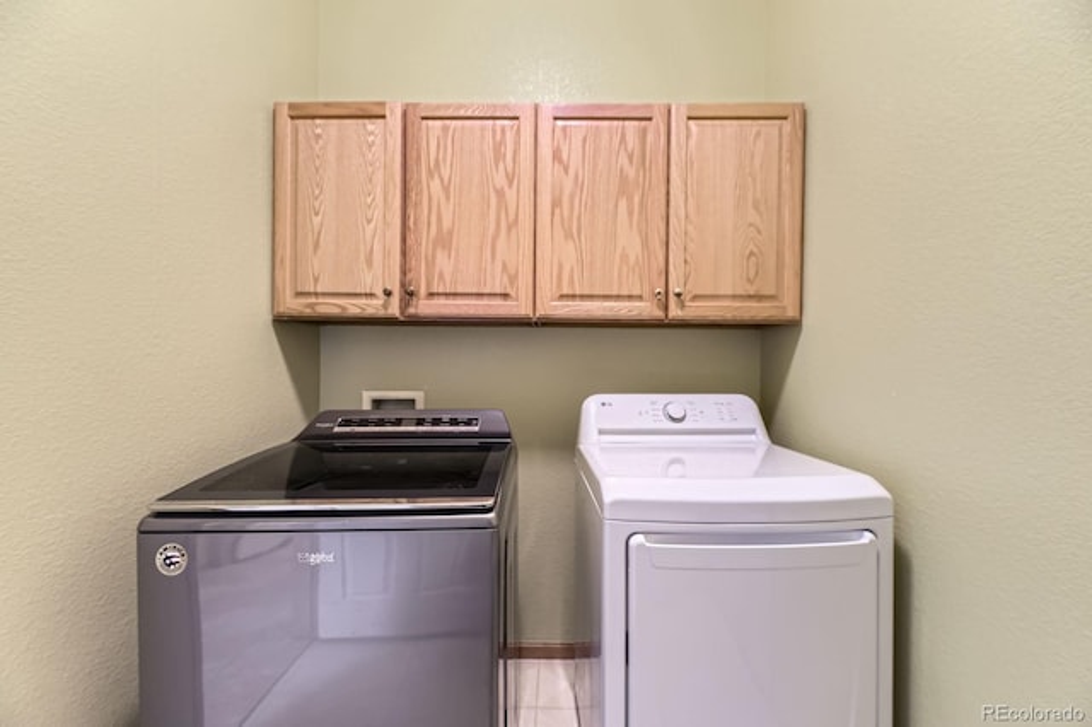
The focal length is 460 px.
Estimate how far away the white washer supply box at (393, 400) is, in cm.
178.7
